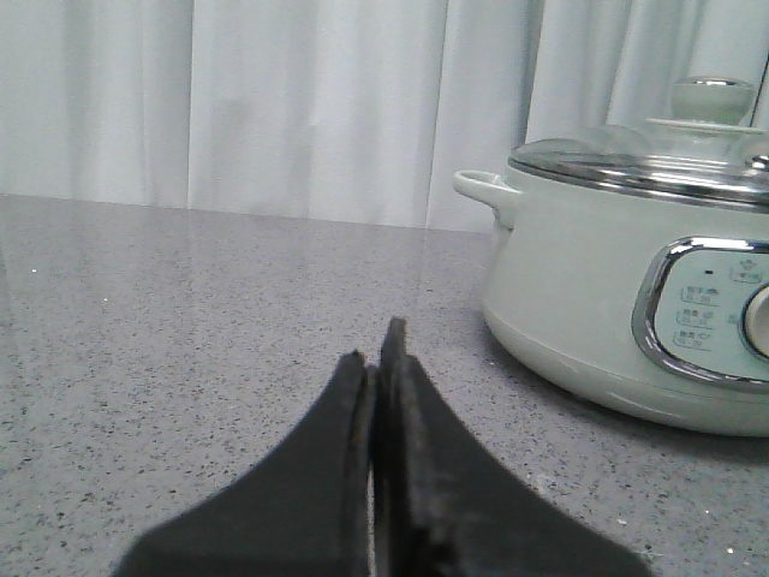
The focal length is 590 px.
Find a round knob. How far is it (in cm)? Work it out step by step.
Location: (705, 99)
Opposite edges: (710, 121), (715, 77)
Size in pixels = sqrt((715 - 710)^2 + (121 - 77)^2) = 44 px
Real size ≈ 2.6 cm
Depth = focal length * real size / size in pixels = 590 * 2.6 / 44 = 34.9 cm
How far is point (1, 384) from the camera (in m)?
0.32
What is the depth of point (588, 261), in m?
0.32
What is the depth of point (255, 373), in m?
0.36
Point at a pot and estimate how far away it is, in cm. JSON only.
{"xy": [626, 289], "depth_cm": 30.7}
